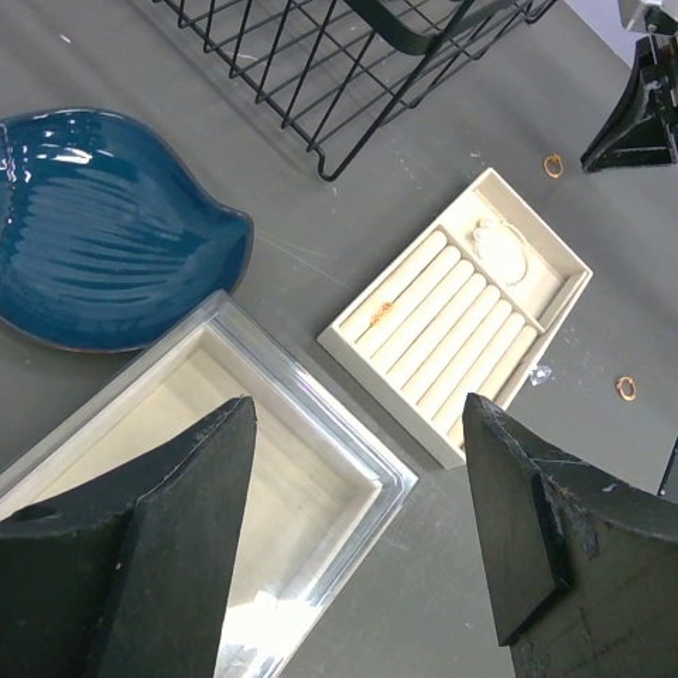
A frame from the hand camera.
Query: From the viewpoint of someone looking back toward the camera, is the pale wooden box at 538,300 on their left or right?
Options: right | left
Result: left
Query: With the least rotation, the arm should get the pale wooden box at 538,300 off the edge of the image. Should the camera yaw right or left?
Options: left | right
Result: left
